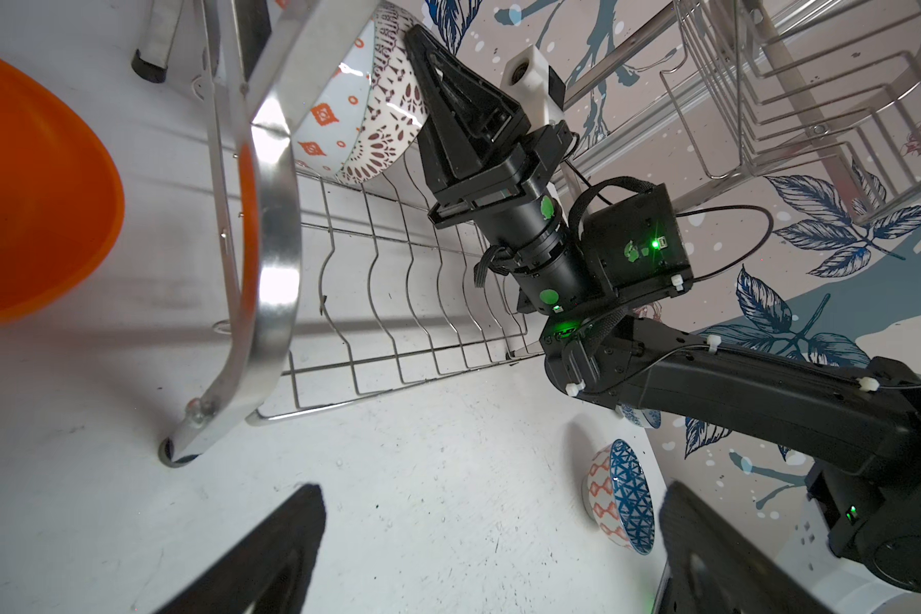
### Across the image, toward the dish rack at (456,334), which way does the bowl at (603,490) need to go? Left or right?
left

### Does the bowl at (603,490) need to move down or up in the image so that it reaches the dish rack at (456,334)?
up

